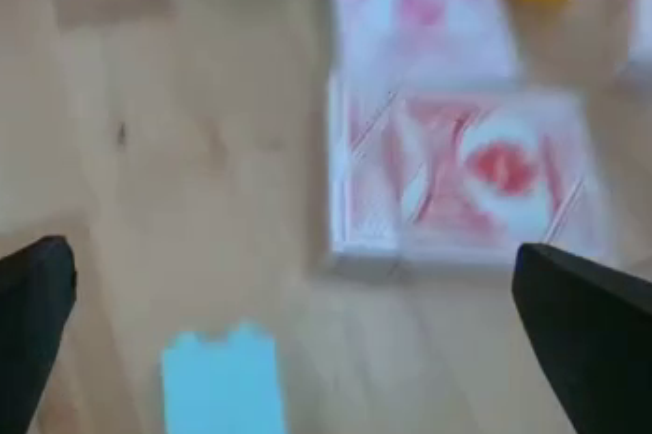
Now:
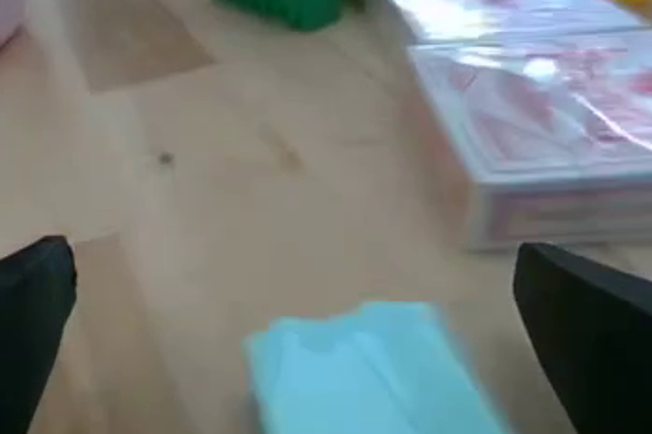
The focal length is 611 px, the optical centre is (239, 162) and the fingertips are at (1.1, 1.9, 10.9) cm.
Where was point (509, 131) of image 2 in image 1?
[370, 195]
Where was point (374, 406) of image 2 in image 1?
[230, 418]
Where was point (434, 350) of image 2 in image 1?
[267, 385]
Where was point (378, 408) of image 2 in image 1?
[230, 424]
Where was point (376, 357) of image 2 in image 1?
[238, 384]
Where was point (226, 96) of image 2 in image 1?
[178, 57]
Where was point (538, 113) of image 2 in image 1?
[397, 177]
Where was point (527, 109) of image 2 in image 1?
[392, 171]
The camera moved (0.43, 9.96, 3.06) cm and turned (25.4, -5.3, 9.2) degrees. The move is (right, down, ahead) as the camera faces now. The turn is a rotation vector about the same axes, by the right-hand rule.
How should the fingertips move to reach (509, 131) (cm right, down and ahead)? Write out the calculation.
Same point in image 1: (370, 195)
Lens distortion: small
With the camera's turn undone = (370, 195) rotated by (-25.4, 5.3, -9.2) degrees = (481, 466)
Disparity in y = 466 − 131 = 335 px
Pixels from centre = 466 − 162 = 304 px
Depth = (focal length × move down − pixels from centre × move ahead) / disparity = (611 × 9.96 − 304 × 3.06) / 335 = (6085.56 − 930.24) / 335 = 5155.32 / 335 = 15.4 cm
Right of the camera = (x − centre x) × depth / focal length = (509 − 239) × 15.4 / 611 = 6.8 cm
Down from the camera = (y − centre y) × depth / focal length = (131 − 162) × 15.4 / 611 = -0.8 cm
From the fingertips = (right, down, depth) − fingertips = (6.8, -0.8, 15.4) − (1.1, 1.9, 10.9) = (5.7, -2.7, 4.5) cm
Between the fingers? no
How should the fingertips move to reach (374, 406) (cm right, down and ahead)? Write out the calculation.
Same point in image 1: (230, 418)
Lens distortion: small
With the camera's turn undone = (230, 418) rotated by (-25.4, 5.3, -9.2) degrees = (380, 838)
Disparity in y = 838 − 406 = 432 px
Pixels from centre = 838 − 162 = 676 px
Depth = (focal length × move down − pixels from centre × move ahead) / disparity = (611 × 9.96 − 676 × 3.06) / 432 = (6085.56 − 2068.56) / 432 = 4017 / 432 = 9.3 cm
Right of the camera = (x − centre x) × depth / focal length = (374 − 239) × 9.3 / 611 = 2.1 cm
Down from the camera = (y − centre y) × depth / focal length = (406 − 162) × 9.3 / 611 = 3.7 cm
From the fingertips = (right, down, depth) − fingertips = (2.1, 3.7, 9.3) − (1.1, 1.9, 10.9) = (1.0, 1.8, -1.6) cm
Between the fingers? maybe
